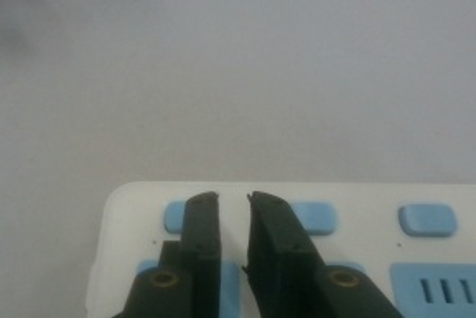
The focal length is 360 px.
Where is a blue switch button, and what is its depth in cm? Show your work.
Location: (313, 216)
Edge pixels: (313, 201), (313, 234)
Span in pixels = 234 - 201 = 33 px
Actual span ≈ 1.2 cm
Distance = focal length × actual span / span in pixels = 360 × 1.2 / 33 = 13.1 cm
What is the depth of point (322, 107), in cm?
18.7
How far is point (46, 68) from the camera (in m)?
0.203
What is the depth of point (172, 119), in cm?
18.6
